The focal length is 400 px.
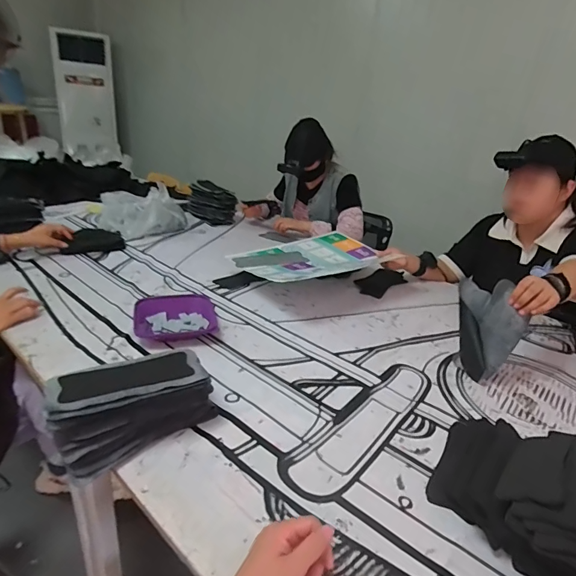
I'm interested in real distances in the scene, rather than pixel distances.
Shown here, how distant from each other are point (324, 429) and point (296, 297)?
0.551 meters

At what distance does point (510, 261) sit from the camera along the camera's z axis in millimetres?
1431

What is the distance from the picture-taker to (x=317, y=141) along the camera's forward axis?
1871 millimetres

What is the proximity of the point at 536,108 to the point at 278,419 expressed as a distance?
2.201 m

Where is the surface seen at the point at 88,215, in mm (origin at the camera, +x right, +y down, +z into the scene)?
(-963, -350, 1935)

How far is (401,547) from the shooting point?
1.780 ft

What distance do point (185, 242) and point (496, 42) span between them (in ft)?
6.238

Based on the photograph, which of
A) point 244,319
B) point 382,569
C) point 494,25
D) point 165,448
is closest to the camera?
point 382,569

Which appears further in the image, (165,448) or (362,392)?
(362,392)

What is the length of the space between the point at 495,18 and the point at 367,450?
2.368 meters

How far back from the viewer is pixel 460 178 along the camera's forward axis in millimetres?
2347

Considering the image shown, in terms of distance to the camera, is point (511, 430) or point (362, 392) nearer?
point (511, 430)

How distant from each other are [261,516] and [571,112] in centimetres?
241.2

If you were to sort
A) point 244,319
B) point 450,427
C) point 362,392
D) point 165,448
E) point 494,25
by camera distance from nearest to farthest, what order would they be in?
point 165,448 < point 450,427 < point 362,392 < point 244,319 < point 494,25

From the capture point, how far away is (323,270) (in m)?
1.203

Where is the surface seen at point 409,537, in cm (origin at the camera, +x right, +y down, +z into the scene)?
(16.7, 34.3, 55.3)

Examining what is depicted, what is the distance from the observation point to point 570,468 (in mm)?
515

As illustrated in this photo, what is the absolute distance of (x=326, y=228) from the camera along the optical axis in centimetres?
179.6

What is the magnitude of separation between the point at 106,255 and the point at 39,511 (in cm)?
92.5

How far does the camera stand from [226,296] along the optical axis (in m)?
1.204

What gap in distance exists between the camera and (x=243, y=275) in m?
1.353

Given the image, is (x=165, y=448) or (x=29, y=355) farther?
(x=29, y=355)

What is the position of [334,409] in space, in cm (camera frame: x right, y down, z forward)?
(9.1, 23.7, 78.2)
